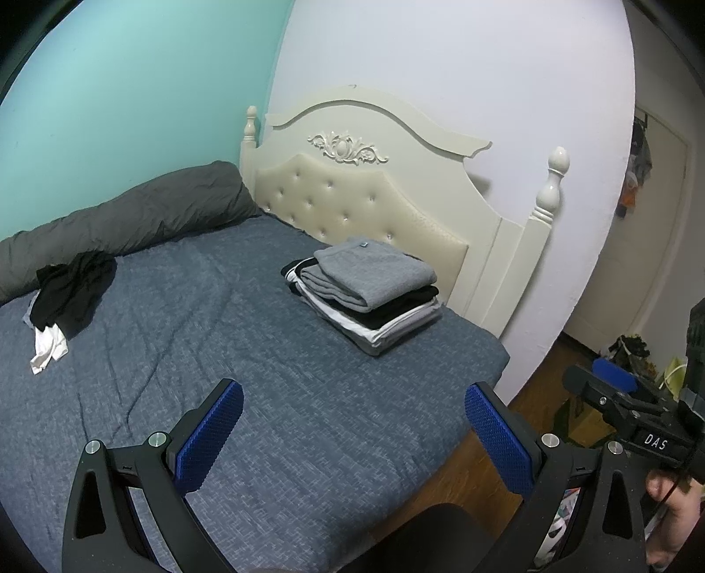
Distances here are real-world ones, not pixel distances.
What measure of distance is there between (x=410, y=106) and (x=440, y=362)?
28.16 inches

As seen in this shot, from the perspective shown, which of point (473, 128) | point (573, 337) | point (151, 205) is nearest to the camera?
point (473, 128)

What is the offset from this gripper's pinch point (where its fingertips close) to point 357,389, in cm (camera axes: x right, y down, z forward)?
(0.6, 13.9, 39.7)

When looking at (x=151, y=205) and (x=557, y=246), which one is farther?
(x=151, y=205)

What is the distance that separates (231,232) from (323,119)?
0.587m

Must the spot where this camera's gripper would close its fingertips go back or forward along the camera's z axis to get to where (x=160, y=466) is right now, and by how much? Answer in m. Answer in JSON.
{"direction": "back", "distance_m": 0.077}

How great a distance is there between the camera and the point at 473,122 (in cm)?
63.2

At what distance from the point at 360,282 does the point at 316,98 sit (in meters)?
0.798

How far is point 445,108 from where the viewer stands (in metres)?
0.663

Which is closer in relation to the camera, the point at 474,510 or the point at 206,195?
the point at 474,510

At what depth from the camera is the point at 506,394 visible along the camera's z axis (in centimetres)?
85.8

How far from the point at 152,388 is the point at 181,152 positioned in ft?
3.694

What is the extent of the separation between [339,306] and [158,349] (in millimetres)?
438

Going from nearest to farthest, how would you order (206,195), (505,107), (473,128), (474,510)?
1. (505,107)
2. (473,128)
3. (474,510)
4. (206,195)

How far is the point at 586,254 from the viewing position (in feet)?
1.817

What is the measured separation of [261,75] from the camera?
3.291 feet

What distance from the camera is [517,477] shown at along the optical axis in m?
0.065

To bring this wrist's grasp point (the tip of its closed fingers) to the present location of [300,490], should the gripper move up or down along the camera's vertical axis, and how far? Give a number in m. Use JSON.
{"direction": "down", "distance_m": 0.249}

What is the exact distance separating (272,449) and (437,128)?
84.5 centimetres

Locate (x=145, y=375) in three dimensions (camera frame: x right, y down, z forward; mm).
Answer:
(-437, 154, 435)

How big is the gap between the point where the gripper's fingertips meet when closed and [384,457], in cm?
35.7

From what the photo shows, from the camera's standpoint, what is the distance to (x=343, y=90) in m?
0.744

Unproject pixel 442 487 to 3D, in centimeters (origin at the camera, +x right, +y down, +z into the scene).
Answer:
(32.0, 67.2, 79.1)

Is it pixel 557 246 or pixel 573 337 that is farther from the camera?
pixel 573 337

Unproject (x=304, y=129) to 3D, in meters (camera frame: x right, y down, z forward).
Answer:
(-0.200, -0.690, 0.927)

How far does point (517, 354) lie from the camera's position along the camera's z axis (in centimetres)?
79.0

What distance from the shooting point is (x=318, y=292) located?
63.5 centimetres
